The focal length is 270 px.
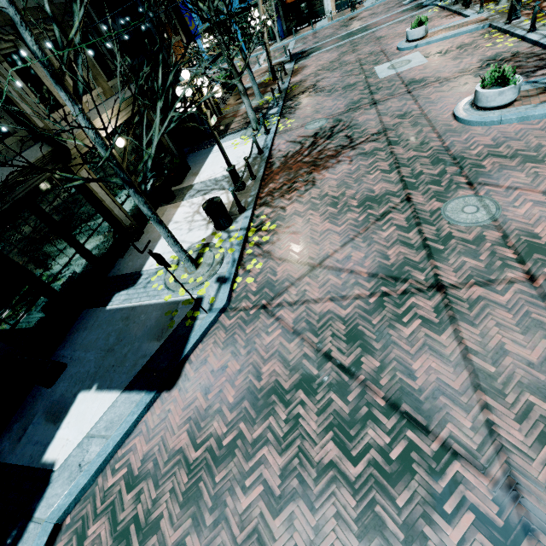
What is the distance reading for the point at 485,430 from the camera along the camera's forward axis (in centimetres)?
342

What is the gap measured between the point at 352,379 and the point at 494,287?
112 inches

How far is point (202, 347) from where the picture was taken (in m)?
5.82

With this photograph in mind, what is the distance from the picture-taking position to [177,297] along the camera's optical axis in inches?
275

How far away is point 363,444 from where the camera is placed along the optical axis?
375 cm

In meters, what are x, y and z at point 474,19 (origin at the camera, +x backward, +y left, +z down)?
(-13.55, -10.01, -12.59)

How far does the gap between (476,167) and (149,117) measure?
38.9ft

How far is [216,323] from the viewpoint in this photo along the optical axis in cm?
614

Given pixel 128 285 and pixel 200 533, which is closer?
pixel 200 533

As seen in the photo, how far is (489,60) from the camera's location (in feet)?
33.5

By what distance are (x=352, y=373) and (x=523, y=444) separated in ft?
6.86

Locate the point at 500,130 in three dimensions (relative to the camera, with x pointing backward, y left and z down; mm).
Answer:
(-7270, -6054, -3805)

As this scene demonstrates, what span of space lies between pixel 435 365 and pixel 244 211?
259 inches

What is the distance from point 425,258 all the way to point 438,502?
3876 millimetres

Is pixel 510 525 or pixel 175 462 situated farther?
pixel 175 462

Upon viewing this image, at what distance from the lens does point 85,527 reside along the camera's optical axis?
425 cm

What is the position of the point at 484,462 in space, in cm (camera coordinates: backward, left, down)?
(-323, -250, 225)

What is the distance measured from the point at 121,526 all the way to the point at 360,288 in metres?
5.49

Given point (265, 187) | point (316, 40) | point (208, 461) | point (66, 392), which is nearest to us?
point (208, 461)

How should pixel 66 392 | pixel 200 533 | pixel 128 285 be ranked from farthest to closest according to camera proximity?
pixel 128 285 > pixel 66 392 > pixel 200 533

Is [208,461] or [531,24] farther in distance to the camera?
[531,24]

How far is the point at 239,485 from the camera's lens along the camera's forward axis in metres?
3.93

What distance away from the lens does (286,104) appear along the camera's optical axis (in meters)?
15.2
